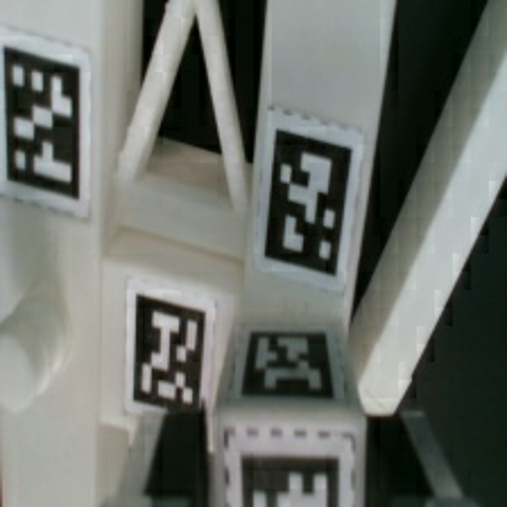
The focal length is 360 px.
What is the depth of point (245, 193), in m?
0.107
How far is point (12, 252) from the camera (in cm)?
10.5
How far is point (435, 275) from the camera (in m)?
0.172
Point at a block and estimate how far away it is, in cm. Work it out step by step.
Location: (293, 424)
Endpoints: (218, 416), (363, 416)
Apparent size = 363 - 218 = 145 px
Physical size ~ 2.7 cm
Distance = focal length * physical size / apparent size = 360 * 2.7 / 145 = 6.7 cm
